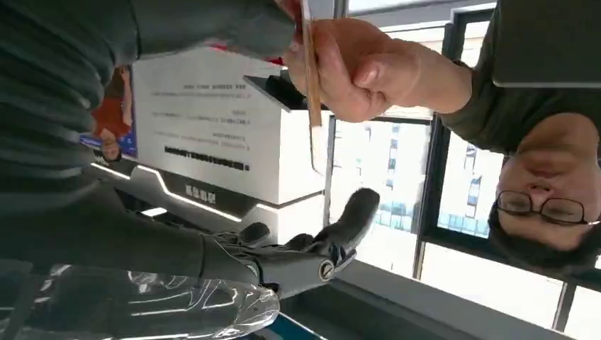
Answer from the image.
Measured in 3D, the distance from point (437, 215) to point (387, 202) is 1.9 feet.
Measured in 3D, the distance from point (278, 175) to point (445, 156) is 5.6 feet.
Relative to the camera, point (437, 215) sits at a depth of 10.6 feet.
Of point (445, 156) and point (387, 202), the one farther from the camera is point (387, 202).
In camera coordinates, point (278, 175) has a depth of 10.2 feet.
